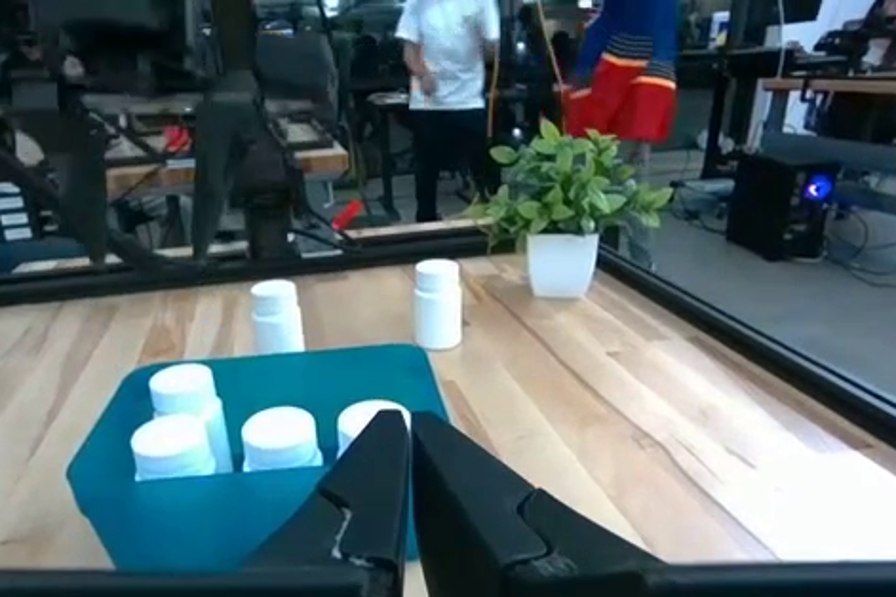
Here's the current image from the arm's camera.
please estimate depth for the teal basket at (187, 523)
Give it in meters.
about 0.287 meters
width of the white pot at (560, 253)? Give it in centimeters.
about 6.1 centimeters
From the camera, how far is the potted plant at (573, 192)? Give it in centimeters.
about 56.9 centimeters
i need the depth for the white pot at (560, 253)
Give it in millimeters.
about 597 millimeters
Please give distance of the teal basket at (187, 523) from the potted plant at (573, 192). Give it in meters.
about 0.453 meters
